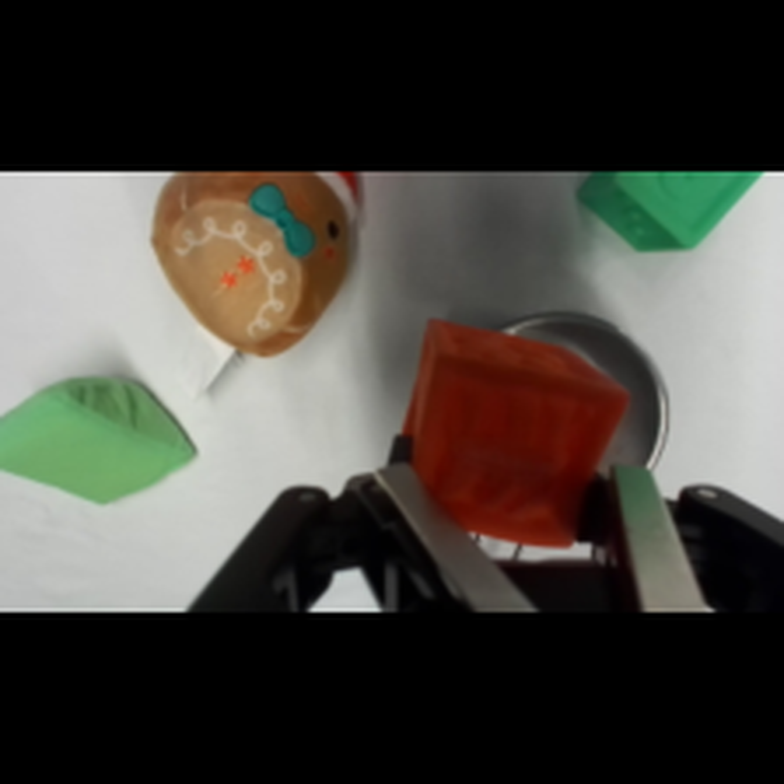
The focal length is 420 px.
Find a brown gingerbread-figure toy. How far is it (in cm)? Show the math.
Pixel: (257, 257)
Opposite edges: (162, 264), (348, 264)
Span in the image = 348 - 162 = 186 px
True span ~ 8.9 cm
Depth = focal length * true span / span in the image = 420 * 8.9 / 186 = 20.1 cm
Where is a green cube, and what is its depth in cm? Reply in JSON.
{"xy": [652, 211], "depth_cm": 20.1}
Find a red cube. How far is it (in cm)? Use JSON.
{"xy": [509, 435], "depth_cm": 12.0}
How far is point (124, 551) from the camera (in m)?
0.339
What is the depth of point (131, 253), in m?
0.273
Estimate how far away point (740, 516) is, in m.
0.098
